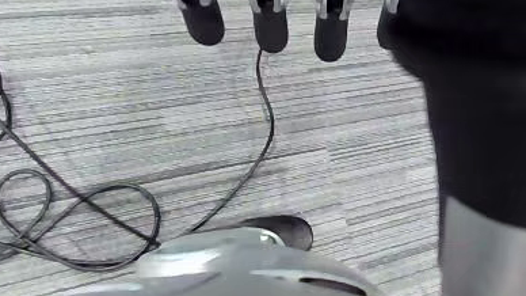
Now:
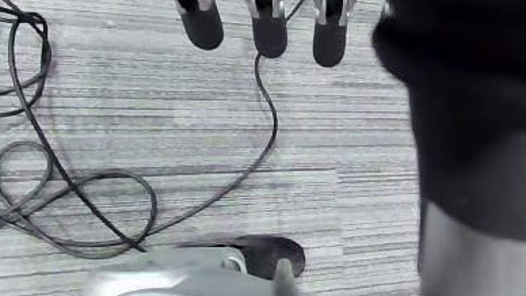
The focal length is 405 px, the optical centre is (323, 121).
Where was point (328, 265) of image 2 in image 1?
[336, 238]
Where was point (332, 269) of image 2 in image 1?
[340, 241]
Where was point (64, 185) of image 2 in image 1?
[68, 204]
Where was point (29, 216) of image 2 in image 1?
[39, 239]
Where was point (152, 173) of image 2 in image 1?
[152, 179]
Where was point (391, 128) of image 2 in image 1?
[370, 102]
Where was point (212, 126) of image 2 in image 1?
[202, 128]
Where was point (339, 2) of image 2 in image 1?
on the gripper
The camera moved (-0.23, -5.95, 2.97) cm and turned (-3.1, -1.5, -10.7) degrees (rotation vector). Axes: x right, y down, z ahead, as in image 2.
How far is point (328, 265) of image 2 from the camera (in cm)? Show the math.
Same point in image 1: (336, 238)
Lens distortion: small
With the camera's turn undone = (336, 238) rotated by (3.1, 1.5, 10.7) degrees = (327, 216)
Disparity in y = 216 - 265 = -49 px
Pixels from centre = 216 - 121 = 95 px
Depth = (focal length × move down - pixels from centre × move ahead) / disparity = (405 × (-5.95) - 95 × 2.97) / (-49) = (-2409.75 - 282.15) / (-49) = -2691.9 / (-49) = 54.9 cm
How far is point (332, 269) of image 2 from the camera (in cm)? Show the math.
Same point in image 1: (340, 241)
Lens distortion: small
With the camera's turn undone = (340, 241) rotated by (3.1, 1.5, 10.7) degrees = (330, 220)
Disparity in y = 220 - 269 = -49 px
Pixels from centre = 220 - 121 = 99 px
Depth = (focal length × move down - pixels from centre × move ahead) / disparity = (405 × (-5.95) - 99 × 2.97) / (-49) = (-2409.75 - 294.03) / (-49) = -2703.78 / (-49) = 55.2 cm
